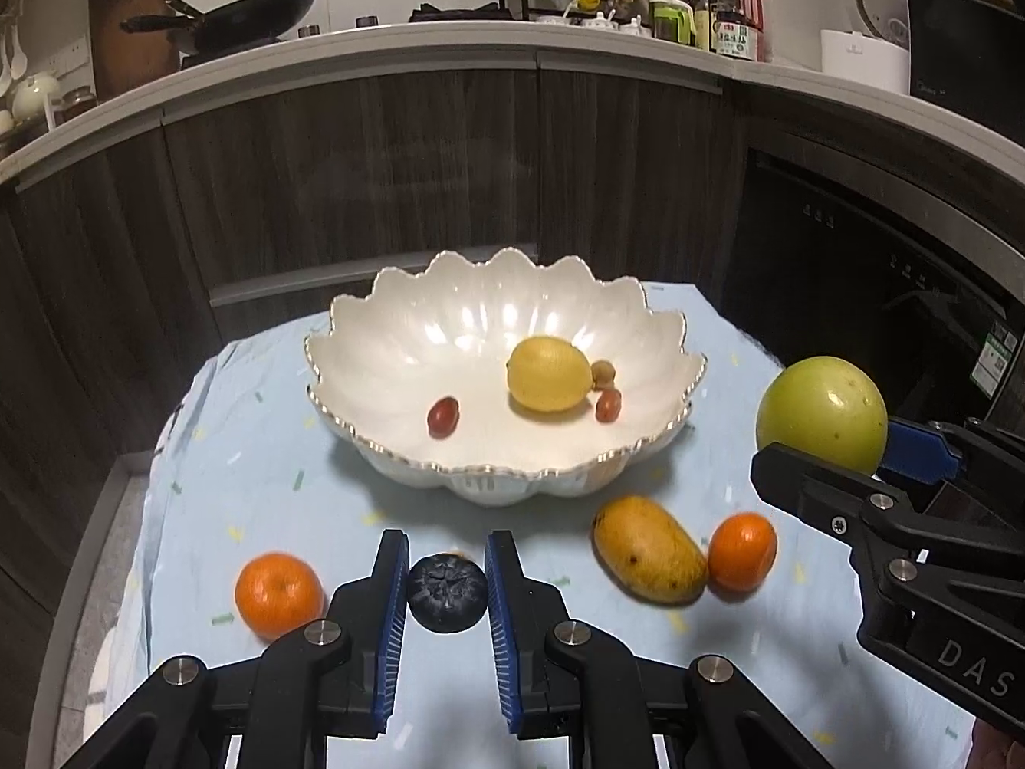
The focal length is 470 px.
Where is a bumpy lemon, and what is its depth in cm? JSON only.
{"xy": [547, 372], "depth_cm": 31.6}
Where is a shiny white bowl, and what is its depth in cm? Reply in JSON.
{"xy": [432, 333], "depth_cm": 41.6}
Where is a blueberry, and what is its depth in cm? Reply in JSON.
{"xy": [445, 586], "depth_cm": 11.2}
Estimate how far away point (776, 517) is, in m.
0.258
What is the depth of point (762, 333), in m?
0.721
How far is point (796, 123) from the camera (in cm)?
47.1
